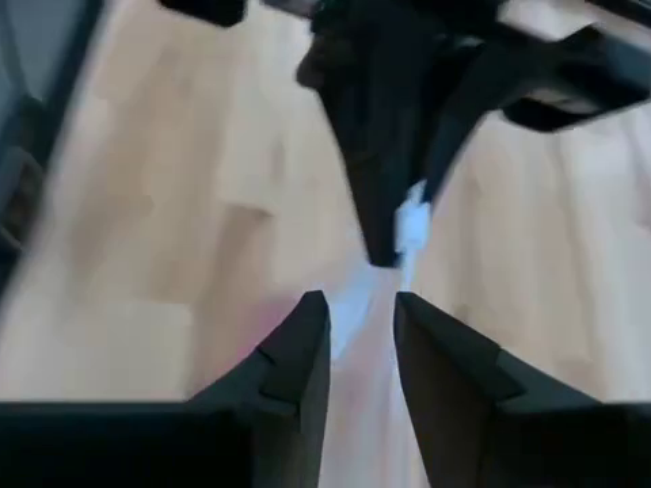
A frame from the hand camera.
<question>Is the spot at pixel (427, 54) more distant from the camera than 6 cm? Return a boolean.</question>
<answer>true</answer>
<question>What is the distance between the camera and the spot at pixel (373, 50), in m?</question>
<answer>~0.134 m</answer>
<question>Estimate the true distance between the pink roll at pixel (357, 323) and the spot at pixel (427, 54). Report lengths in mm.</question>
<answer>~195 mm</answer>
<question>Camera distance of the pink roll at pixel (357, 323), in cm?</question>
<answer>~29.6 cm</answer>
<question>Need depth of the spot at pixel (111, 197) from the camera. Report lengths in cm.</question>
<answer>~27.4 cm</answer>
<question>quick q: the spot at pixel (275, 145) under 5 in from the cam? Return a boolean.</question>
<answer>false</answer>
